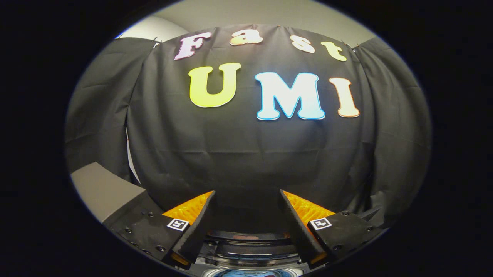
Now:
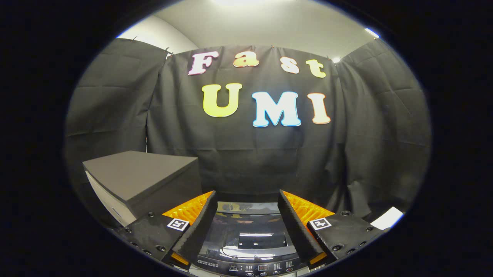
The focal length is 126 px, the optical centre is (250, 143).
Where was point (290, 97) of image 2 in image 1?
[309, 80]
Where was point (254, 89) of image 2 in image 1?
[258, 70]
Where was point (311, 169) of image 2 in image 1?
[332, 177]
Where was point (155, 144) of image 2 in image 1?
[137, 146]
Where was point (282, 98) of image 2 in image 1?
[298, 81]
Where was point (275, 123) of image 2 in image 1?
[289, 114]
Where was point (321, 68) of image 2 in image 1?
[340, 51]
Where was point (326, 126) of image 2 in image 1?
[353, 121]
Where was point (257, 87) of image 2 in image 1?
[262, 67]
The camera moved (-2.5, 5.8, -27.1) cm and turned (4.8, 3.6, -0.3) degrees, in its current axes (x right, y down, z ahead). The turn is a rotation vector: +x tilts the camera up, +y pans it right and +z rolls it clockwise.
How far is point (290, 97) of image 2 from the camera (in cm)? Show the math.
In image 1: (309, 80)
Lens distortion: too large to triangulate
Depth by eye ≈ 89.5 cm
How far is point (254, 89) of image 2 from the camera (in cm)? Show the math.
In image 1: (258, 70)
Lens distortion: too large to triangulate
Depth by eye ≈ 90.3 cm
